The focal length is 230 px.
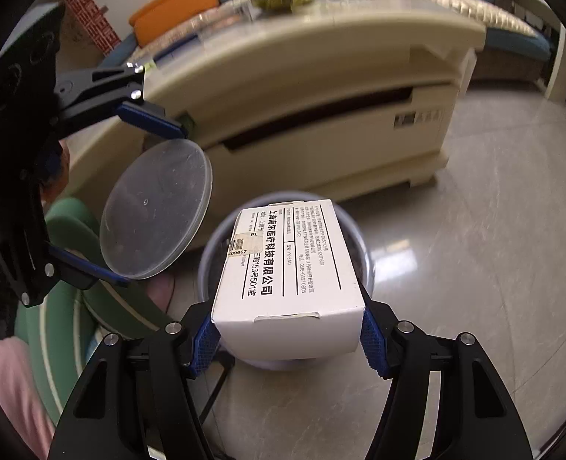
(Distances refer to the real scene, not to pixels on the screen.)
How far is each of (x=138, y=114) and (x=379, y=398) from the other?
23.40 inches

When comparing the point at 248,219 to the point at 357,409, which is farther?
the point at 357,409

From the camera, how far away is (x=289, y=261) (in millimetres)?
104

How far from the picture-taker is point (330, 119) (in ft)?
1.081

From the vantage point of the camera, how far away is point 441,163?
443mm

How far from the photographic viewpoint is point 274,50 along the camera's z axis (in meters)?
0.188

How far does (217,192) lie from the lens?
1.427ft

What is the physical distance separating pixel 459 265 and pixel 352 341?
511mm

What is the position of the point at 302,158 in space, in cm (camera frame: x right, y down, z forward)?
(3.5, -13.0, 39.7)

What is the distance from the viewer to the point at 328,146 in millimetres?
381

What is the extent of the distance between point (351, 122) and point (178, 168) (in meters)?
0.312

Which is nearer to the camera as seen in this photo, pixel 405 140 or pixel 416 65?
pixel 416 65

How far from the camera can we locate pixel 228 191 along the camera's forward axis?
1.442 feet

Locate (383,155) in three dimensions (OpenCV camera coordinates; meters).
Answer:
(0.208, -0.155, 0.423)

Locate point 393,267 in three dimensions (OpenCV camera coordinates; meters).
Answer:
(0.255, 0.088, 0.477)

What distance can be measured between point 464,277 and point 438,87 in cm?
42.0

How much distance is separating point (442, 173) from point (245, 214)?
0.628m

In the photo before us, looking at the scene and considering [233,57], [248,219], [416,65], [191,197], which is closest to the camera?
[191,197]

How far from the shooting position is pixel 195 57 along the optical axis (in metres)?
0.196

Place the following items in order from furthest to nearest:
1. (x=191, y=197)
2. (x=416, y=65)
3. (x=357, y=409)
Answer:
(x=357, y=409) → (x=416, y=65) → (x=191, y=197)

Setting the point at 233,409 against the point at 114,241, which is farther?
the point at 233,409

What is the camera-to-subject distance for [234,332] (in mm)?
86

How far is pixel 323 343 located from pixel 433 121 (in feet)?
1.500
